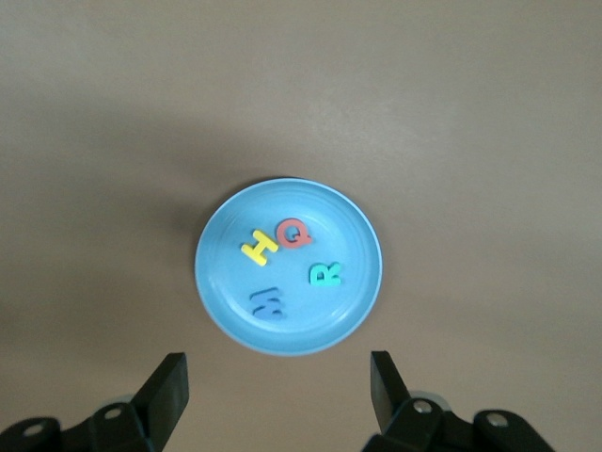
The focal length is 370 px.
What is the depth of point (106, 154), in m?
0.372
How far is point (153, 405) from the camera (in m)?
0.117
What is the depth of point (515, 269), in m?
0.416
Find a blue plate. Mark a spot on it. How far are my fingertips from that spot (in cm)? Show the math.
Where the fingertips would meet: at (279, 360), depth ≈ 16.4 cm
Blue plate: at (289, 263), depth ≈ 40.2 cm
Ahead = object depth − fingertip depth = 40.2 − 16.4 = 23.8 cm
Right of the fingertips ≈ -0.5 cm
Down from the fingertips ≈ -2.0 cm
Distance = √(ahead² + right² + down²) = √(23.8² + (-0.5)² + (-2.0)²) = 23.9 cm
